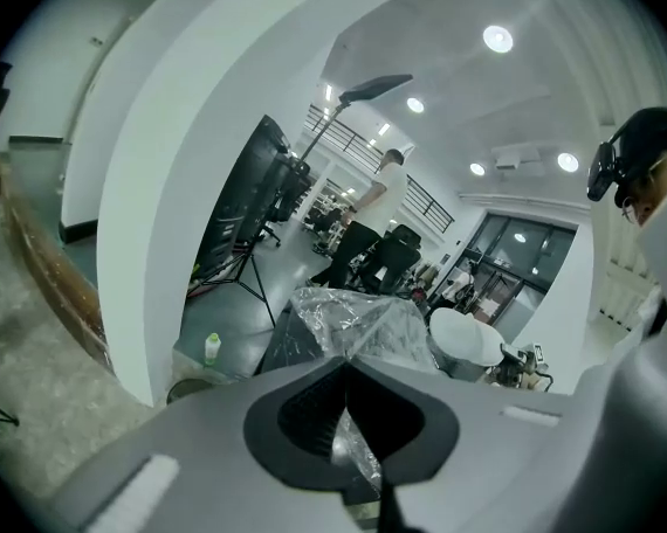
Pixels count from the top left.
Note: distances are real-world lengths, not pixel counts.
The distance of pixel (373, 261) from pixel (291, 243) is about 1.65 m.
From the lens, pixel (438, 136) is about 4.41 m away.
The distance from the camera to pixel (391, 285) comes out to 1.99 m.
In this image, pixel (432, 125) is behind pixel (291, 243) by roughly 1.09 m.
